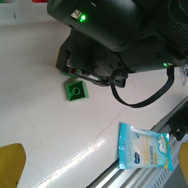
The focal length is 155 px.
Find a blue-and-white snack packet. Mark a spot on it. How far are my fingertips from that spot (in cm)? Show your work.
Where the fingertips would meet: pixel (101, 151), depth ≈ 9.4 cm
Blue-and-white snack packet: pixel (142, 147), depth ≈ 35.4 cm
Ahead = object depth − fingertip depth = 35.4 − 9.4 = 26.0 cm
Right of the fingertips ≈ 9.9 cm
Down from the fingertips ≈ 8.8 cm
Distance = √(ahead² + right² + down²) = √(26.0² + 9.9² + 8.8²) = 29.2 cm
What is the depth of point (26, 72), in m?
0.253
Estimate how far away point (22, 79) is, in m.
0.247
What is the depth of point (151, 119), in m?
0.412
